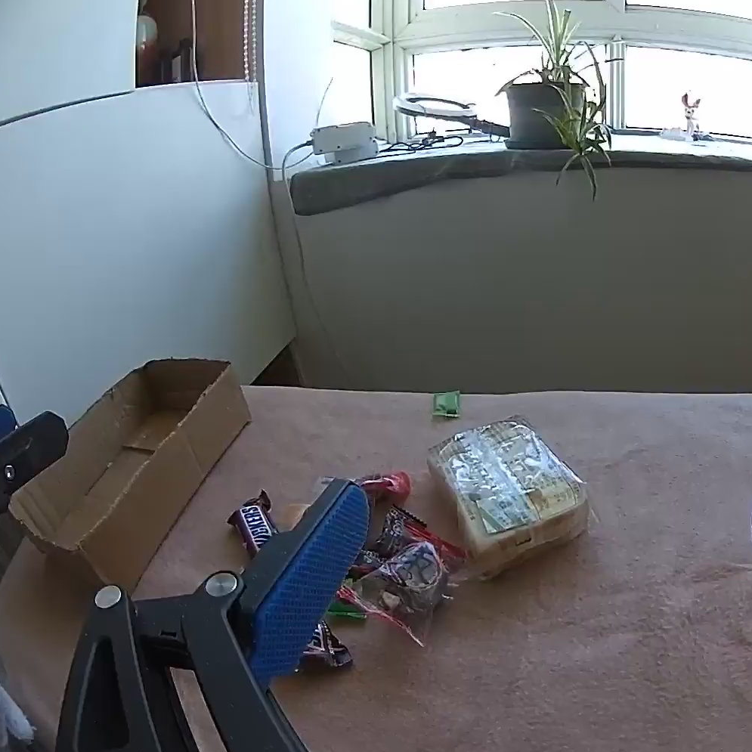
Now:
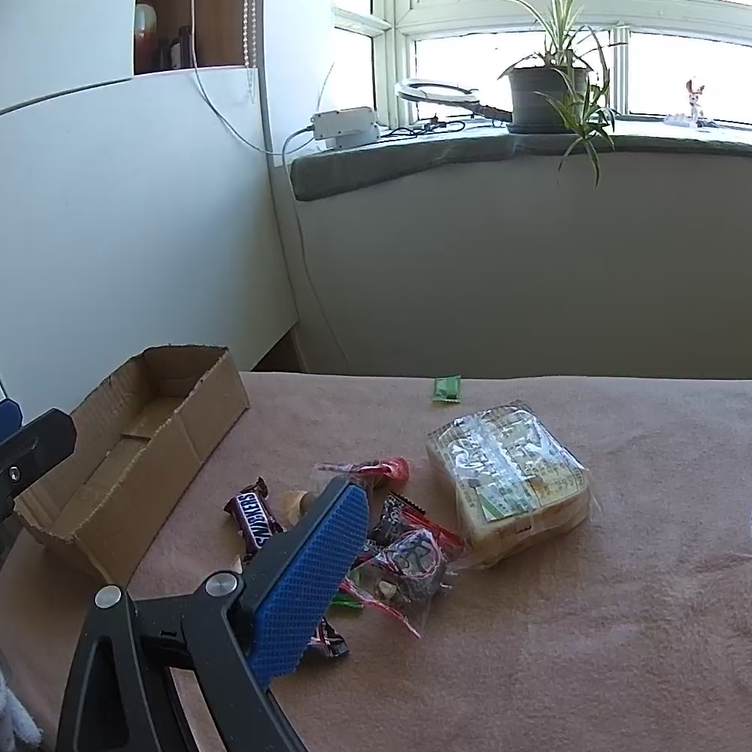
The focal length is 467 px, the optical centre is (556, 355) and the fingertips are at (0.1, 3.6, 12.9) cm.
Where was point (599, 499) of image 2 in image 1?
[597, 512]
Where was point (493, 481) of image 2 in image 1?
[493, 494]
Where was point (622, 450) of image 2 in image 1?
[619, 464]
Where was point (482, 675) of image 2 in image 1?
[483, 683]
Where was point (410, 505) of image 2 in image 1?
[411, 518]
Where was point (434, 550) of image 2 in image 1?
[436, 562]
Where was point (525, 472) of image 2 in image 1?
[524, 486]
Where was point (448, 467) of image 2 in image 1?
[449, 481]
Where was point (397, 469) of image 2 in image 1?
[398, 483]
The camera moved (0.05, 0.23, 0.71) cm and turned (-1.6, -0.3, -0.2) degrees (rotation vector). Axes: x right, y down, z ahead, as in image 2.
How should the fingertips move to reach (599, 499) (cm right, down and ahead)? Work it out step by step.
Match in image 1: (597, 512)
Lens distortion: small
Without the rotation = (597, 512) rotated by (1.6, 0.3, 0.2) degrees = (599, 498)
Disparity in y = 498 − 499 = -1 px, too small to triangulate
Depth ≈ 30.3 cm
Right of the camera ≈ 2.9 cm
Down from the camera ≈ 9.8 cm
From the fingertips = (right, down, depth) − fingertips = (2.9, 9.8, 30.3) − (0.1, 3.6, 12.9) = (2.8, 6.2, 17.4) cm
Would closing now pinch that exact spot? no
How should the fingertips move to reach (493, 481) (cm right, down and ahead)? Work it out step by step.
Match in image 1: (493, 494)
Lens distortion: small
Without the rotation = (493, 494) rotated by (1.6, 0.3, 0.2) degrees = (496, 480)
Disparity in x = 496 − 493 = 3 px, too small to triangulate
Depth ≈ 26.6 cm
Right of the camera ≈ -3.7 cm
Down from the camera ≈ 7.4 cm
From the fingertips = (right, down, depth) − fingertips = (-3.7, 7.4, 26.6) − (0.1, 3.6, 12.9) = (-3.8, 3.8, 13.7) cm
Would closing now pinch that exact spot? no
